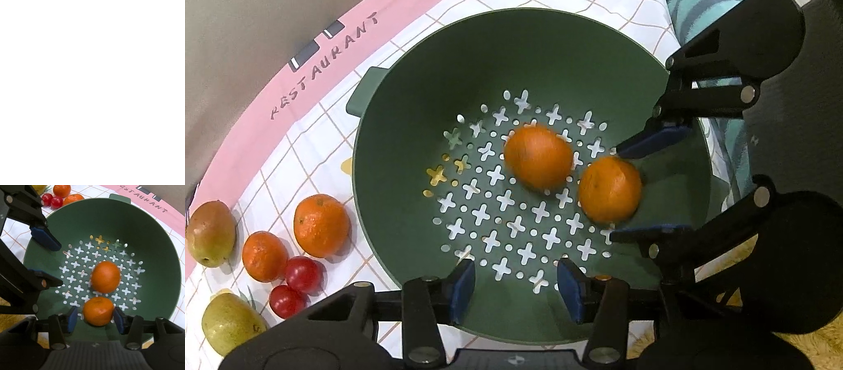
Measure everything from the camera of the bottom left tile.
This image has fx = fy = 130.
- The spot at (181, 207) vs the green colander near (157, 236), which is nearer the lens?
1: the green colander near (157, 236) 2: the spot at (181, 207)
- 1
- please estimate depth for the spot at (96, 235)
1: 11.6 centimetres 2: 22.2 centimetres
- 2
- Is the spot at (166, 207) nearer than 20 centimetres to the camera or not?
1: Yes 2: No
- 2
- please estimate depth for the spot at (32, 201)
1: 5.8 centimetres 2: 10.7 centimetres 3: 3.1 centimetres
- 2
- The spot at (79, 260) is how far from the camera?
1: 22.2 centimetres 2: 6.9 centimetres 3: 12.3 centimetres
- 1
